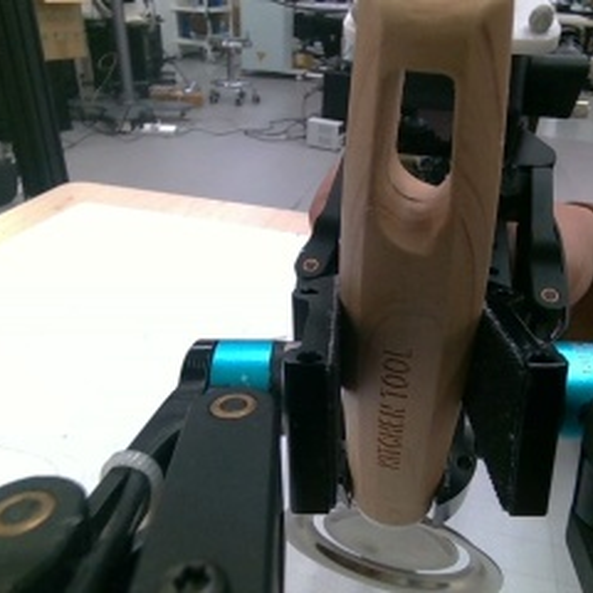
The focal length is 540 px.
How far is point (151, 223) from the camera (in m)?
0.56
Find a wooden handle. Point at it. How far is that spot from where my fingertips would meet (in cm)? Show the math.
Where the fingertips would meet: at (397, 331), depth ≈ 11.4 cm
Wooden handle: at (413, 226), depth ≈ 8.3 cm
Forward = object depth - fingertip depth = 8.3 - 11.4 = -3.1 cm
Right of the fingertips ≈ 0.0 cm
Down from the fingertips ≈ -1.8 cm
Distance = √(forward² + right² + down²) = √((-3.1)² + 0.0² + (-1.8)²) = 3.6 cm
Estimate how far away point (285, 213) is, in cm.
64.2
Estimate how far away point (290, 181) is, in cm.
264.6
